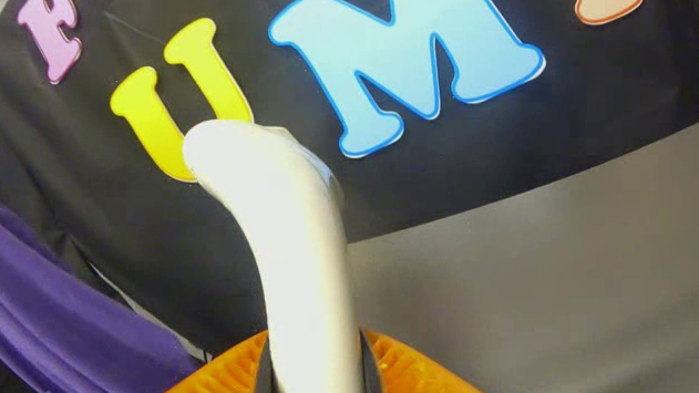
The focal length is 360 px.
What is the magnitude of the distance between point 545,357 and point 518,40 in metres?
0.489

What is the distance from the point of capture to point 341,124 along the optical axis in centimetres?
58.8

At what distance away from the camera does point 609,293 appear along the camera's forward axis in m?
0.198

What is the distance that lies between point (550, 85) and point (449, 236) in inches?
13.87

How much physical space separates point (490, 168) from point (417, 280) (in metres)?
0.333

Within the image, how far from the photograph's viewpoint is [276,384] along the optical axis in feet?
0.342

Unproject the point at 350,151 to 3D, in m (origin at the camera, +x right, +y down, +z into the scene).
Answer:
(0.003, -0.087, 0.608)

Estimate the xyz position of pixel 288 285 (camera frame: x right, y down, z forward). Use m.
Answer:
(-0.020, 0.035, 0.120)

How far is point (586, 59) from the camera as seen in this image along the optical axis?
0.445m

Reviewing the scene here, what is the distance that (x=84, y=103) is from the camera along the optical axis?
656 mm

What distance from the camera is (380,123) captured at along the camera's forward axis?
0.573 m

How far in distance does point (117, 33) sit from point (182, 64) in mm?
197

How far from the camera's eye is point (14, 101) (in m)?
0.663

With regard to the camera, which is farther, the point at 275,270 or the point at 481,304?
the point at 481,304

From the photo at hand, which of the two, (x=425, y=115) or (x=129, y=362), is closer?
(x=129, y=362)

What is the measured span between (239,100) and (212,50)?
0.120 m

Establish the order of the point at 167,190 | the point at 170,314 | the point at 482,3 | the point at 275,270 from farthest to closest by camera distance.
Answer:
the point at 170,314, the point at 167,190, the point at 482,3, the point at 275,270

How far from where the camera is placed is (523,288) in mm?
246

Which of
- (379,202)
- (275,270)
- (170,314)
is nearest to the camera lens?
(275,270)

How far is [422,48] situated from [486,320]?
0.443 metres

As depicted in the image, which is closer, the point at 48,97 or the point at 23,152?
the point at 48,97

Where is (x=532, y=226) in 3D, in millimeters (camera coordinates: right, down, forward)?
(161, 32, 290)

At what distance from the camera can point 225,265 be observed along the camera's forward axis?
0.787 m
